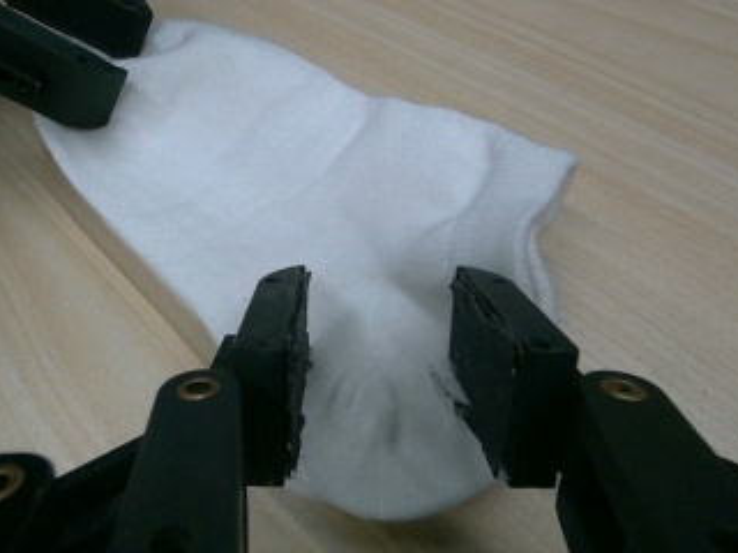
the sock at (287, 148) distance from lens = 13.7 cm
pixel (363, 464) camera depth = 8.8 cm
pixel (270, 466) depth (from camera) = 7.0 cm
